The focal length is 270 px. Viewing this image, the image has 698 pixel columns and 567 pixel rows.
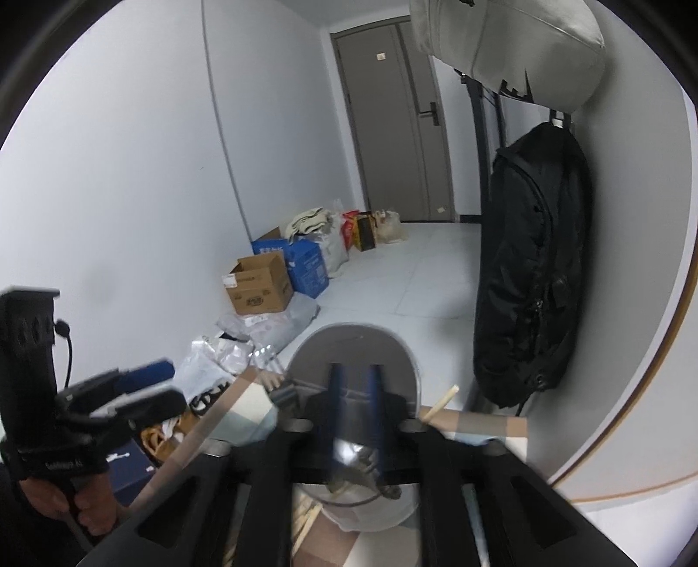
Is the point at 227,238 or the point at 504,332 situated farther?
the point at 227,238

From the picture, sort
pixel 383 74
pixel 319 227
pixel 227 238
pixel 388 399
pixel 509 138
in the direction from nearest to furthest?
pixel 388 399, pixel 509 138, pixel 227 238, pixel 319 227, pixel 383 74

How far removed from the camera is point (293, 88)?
4.692ft

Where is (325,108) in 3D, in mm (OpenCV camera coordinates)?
(-267, -1629, 1824)

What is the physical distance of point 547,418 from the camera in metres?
0.374

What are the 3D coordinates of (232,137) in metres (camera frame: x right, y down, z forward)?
(-0.644, -0.851, 1.088)

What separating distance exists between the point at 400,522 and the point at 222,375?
80.5 cm

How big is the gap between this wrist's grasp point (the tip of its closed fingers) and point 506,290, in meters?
0.271

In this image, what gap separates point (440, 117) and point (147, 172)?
2.101 metres

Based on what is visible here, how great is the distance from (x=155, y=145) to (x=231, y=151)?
443 millimetres

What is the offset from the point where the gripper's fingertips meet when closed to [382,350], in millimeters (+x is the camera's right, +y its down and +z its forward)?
(17, -3, 58)

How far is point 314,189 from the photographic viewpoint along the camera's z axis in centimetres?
184.9

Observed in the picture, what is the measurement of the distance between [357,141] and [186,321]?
2.088 metres

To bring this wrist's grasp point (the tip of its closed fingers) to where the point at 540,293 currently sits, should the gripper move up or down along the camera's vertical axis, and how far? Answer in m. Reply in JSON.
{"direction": "up", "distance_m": 0.047}

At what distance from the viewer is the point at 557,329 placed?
0.952ft

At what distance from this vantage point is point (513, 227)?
0.881 ft

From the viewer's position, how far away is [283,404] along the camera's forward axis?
0.191m

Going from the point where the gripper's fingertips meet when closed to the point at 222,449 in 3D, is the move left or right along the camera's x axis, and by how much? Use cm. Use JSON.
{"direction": "left", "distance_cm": 4.1}

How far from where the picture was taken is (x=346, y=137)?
2.124m

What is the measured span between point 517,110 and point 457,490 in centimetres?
104.9

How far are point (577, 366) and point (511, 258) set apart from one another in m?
0.205

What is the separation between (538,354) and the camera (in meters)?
0.316

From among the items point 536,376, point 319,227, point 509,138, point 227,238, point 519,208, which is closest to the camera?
point 519,208

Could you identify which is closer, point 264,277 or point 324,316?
point 264,277

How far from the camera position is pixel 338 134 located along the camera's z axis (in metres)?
2.067

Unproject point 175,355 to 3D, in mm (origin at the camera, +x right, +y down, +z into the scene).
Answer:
(-778, 227, 943)

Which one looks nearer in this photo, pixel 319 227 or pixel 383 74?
pixel 319 227
